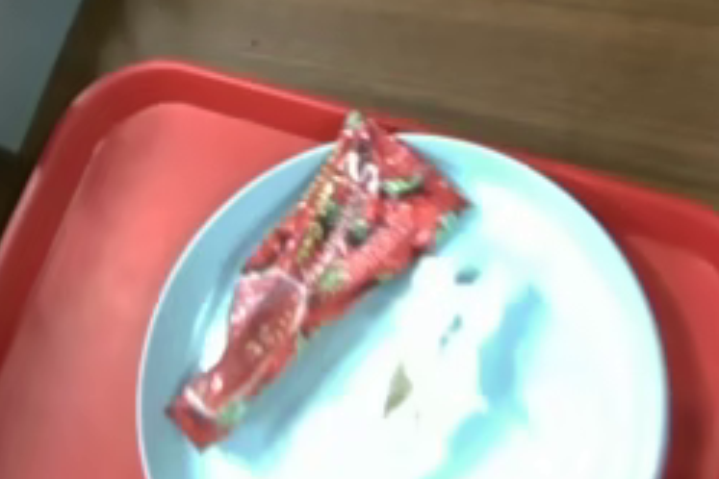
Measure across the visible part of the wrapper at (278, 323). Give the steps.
Real span ~ 13.3 cm
Endpoints: (190, 436), (415, 150)
Span in pixels = sqrt((415 - 190)**2 + (436 - 150)**2) = 364 px
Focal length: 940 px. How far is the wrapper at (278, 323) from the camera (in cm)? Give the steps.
Depth = focal length * real span / span in pixels = 940 * 13.3 / 364 = 34.3 cm
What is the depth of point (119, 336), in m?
0.378
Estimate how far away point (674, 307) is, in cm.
32.8
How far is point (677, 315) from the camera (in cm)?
32.6
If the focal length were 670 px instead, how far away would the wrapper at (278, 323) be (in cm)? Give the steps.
Depth = focal length * real span / span in pixels = 670 * 13.3 / 364 = 24.5 cm
